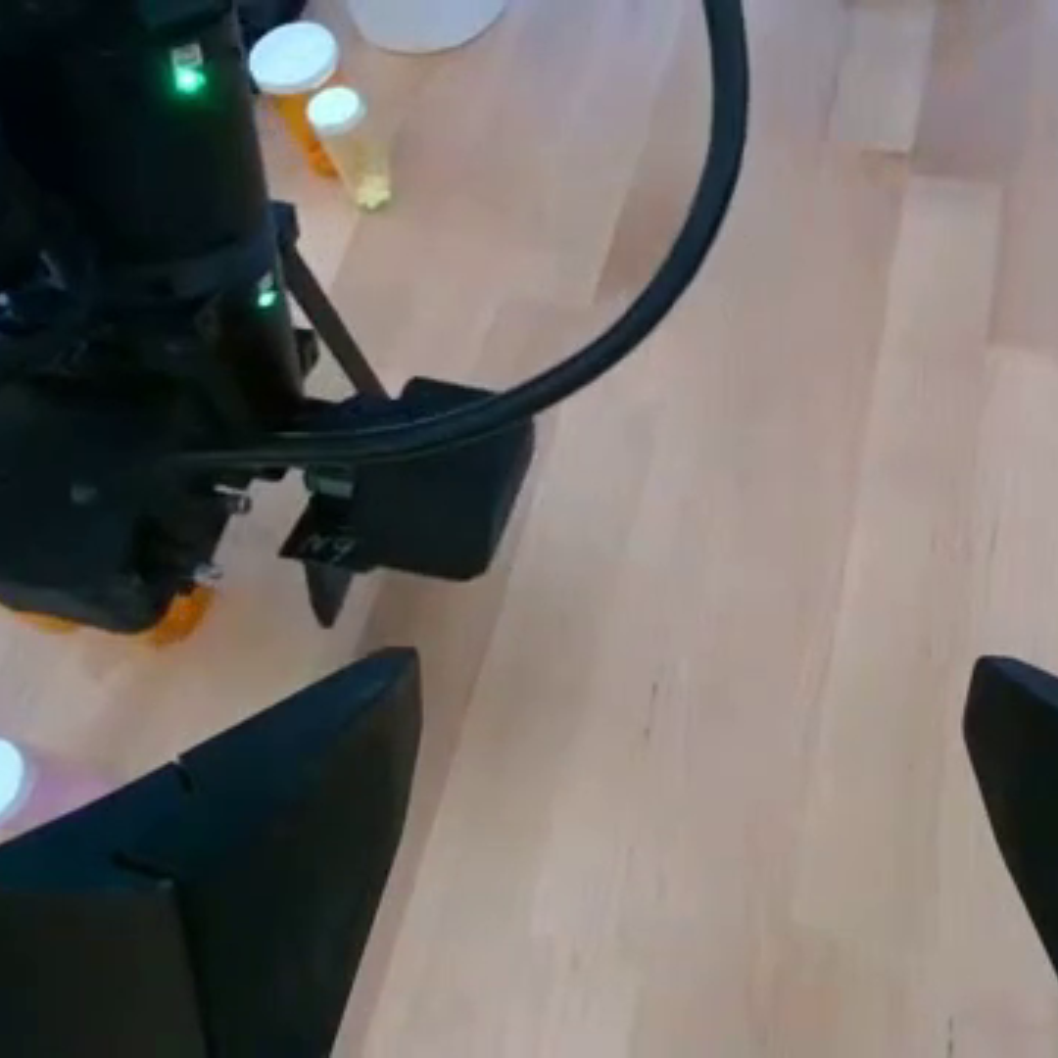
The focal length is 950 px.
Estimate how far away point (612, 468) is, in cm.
43.6
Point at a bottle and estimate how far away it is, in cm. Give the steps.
Location: (339, 113)
Endpoints: (325, 89), (383, 205)
Apparent size = √((383 - 325)² + (205 - 89)²) = 130 px
True size ≈ 6.5 cm
Distance from the camera = focal length × true size / apparent size = 950 × 6.5 / 130 = 47.5 cm
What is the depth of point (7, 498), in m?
0.22
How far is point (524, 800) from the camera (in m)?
0.38
